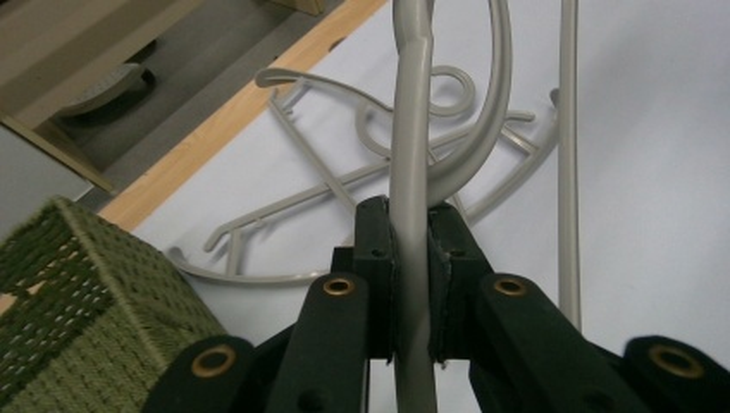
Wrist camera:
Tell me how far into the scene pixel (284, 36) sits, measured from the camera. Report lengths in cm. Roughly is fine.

160

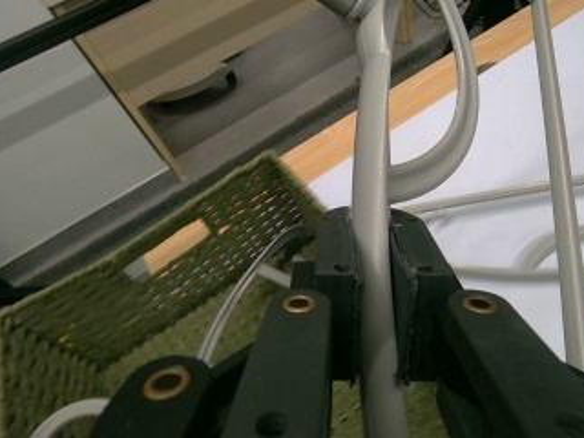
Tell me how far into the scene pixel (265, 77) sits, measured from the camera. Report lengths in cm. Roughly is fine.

183

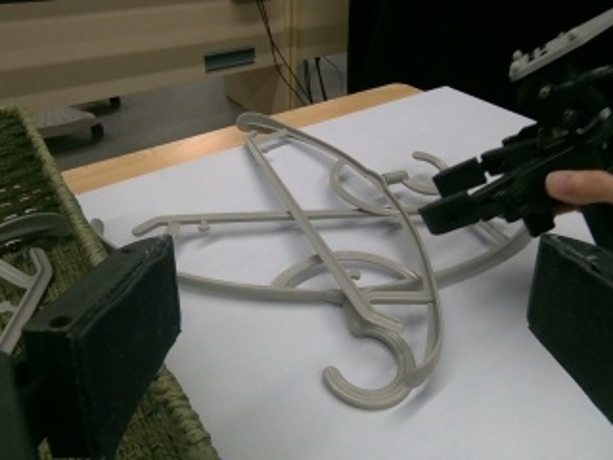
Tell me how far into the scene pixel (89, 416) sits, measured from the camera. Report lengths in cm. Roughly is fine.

6

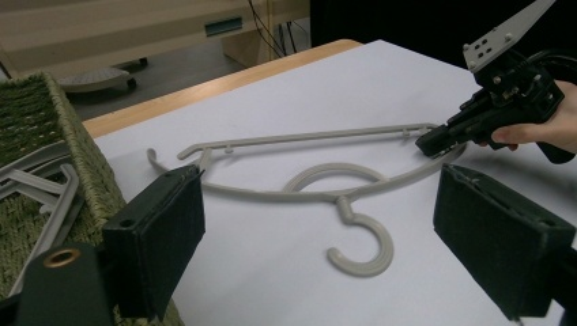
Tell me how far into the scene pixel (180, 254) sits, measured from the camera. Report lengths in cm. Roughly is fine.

8

